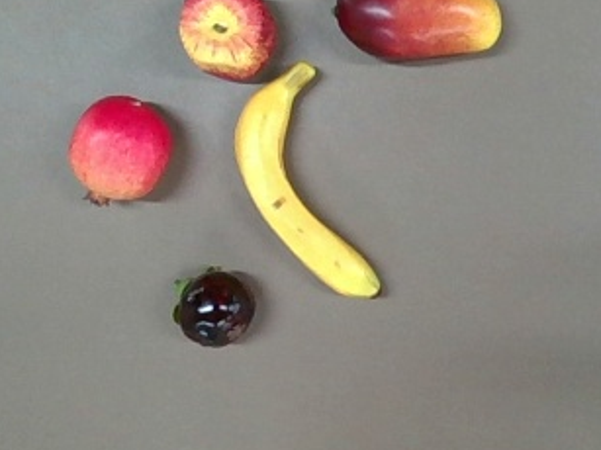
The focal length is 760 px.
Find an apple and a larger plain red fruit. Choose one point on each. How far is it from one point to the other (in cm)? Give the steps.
Apple: at (228, 28), depth ~ 54.9 cm
Larger plain red fruit: at (124, 141), depth ~ 55.6 cm
Offset in the image plane ~ 11.2 cm
Depth offset = 55.6 - 54.9 = 0.7 cm
Distance = sqrt(offset in the image plane**2 + depth offset**2) = sqrt(11.2**2 + 0.7**2) = 11.2 cm
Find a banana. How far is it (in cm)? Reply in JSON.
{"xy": [327, 255], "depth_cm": 59.0}
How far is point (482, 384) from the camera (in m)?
0.633
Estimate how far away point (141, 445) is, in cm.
66.2
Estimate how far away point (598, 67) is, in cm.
59.2
